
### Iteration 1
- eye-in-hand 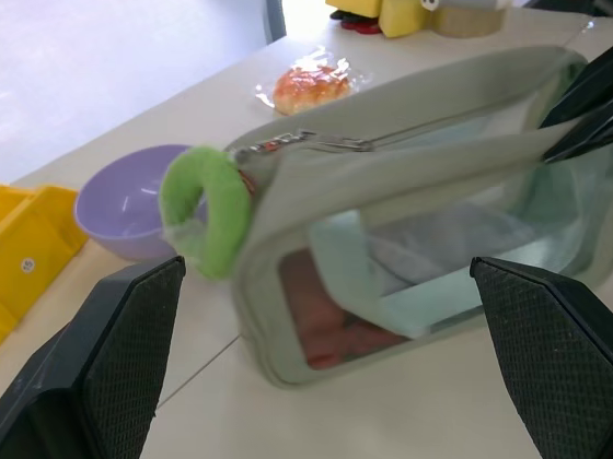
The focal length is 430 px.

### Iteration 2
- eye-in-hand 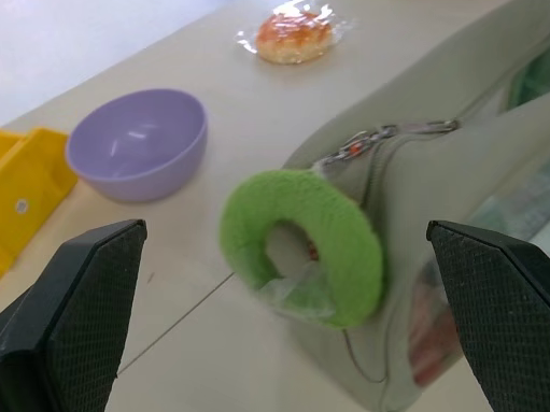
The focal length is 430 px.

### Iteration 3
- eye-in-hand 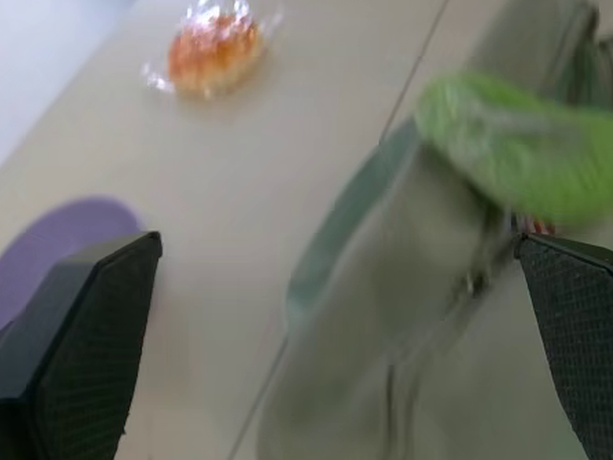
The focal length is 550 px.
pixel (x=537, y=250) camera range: 0.098 m
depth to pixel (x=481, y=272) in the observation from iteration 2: 0.084 m
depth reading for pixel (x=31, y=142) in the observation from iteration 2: 0.365 m
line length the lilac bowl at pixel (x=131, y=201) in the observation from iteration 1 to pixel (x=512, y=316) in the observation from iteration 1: 0.403 m
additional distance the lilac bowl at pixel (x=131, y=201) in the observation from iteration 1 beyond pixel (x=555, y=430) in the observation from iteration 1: 0.352 m
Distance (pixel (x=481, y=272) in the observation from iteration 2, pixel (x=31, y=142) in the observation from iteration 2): 0.387 m
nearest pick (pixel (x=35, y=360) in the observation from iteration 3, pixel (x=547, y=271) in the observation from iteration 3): Pixel (x=35, y=360) in the observation from iteration 3
